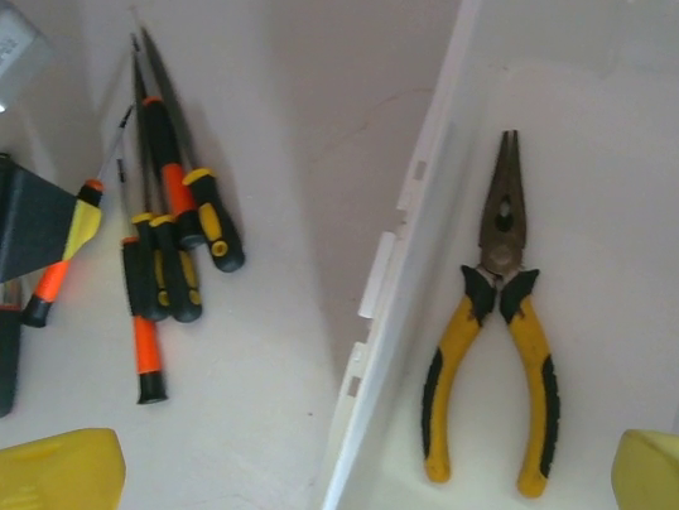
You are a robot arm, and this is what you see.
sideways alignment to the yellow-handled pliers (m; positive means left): -0.058
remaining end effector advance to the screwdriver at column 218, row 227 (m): 0.177
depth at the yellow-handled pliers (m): 0.224
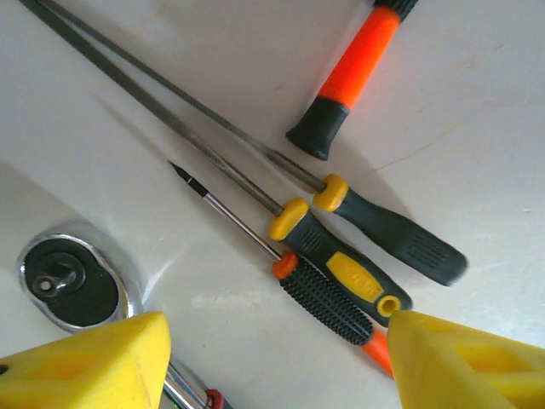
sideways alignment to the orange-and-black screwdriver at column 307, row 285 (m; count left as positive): -0.010
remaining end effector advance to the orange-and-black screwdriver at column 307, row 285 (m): 0.024
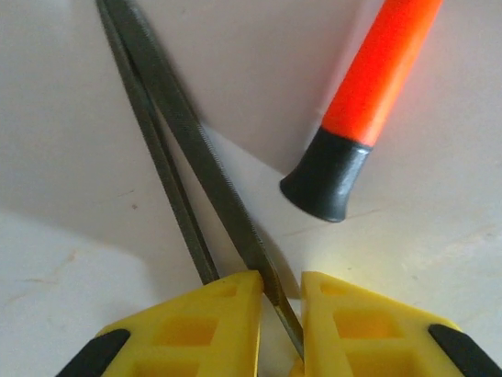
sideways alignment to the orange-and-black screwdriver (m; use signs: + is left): -0.008
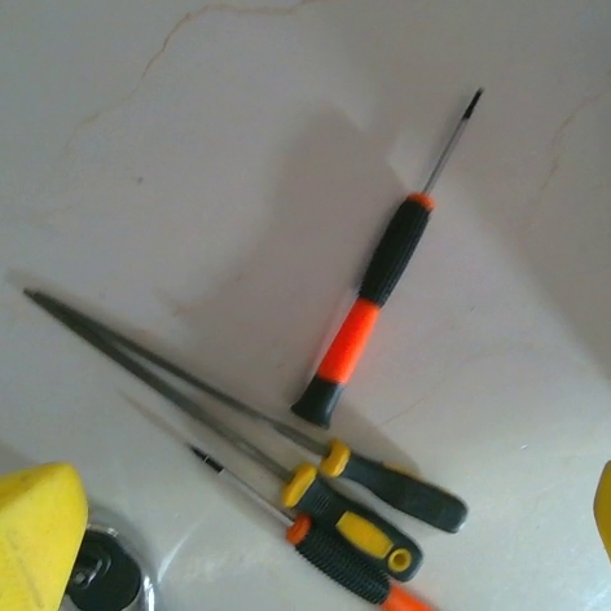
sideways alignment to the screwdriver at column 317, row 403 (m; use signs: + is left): +0.007
